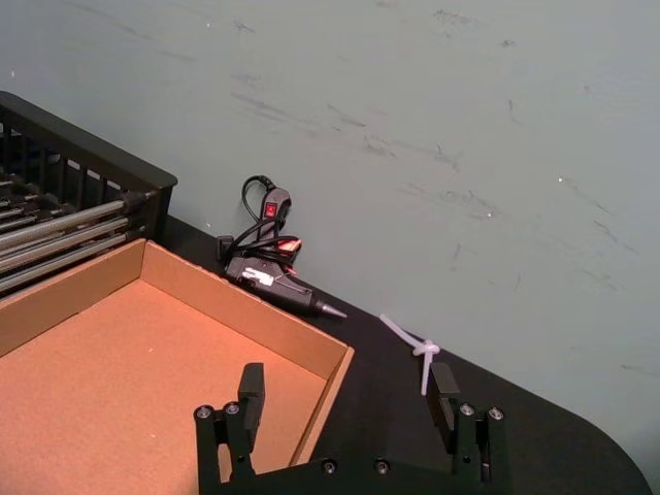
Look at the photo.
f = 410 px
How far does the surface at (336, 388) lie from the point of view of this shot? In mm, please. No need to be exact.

275 mm.

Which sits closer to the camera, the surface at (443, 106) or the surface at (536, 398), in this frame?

The surface at (443, 106).

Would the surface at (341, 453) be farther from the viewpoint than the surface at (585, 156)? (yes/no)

No.

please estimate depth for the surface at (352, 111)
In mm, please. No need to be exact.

369 mm.

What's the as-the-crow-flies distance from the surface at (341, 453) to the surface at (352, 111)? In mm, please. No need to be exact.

282 mm.

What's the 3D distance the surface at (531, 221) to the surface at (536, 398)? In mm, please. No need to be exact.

189 mm.

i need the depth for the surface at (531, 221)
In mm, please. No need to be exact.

355 mm.

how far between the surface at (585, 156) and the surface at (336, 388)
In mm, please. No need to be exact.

267 mm.

